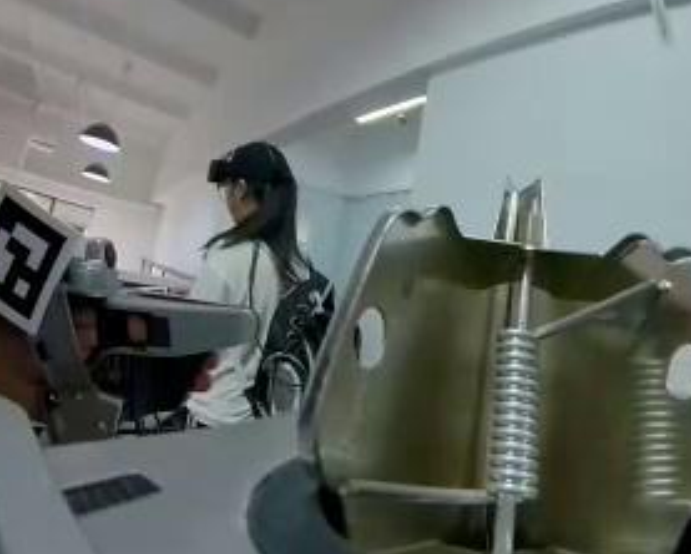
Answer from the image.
The distance separating the surface at (195, 228) and the surface at (410, 81) is roughly 4.32 m.
The distance separating the surface at (654, 165) and the surface at (288, 136) is roughly 2.64 m.
The distance separating the surface at (617, 163) and the surface at (260, 123) is roughly 2.95 m.
Comparing how far the surface at (195, 228) and the surface at (617, 163) are from the camera, the nearer is the surface at (617, 163).
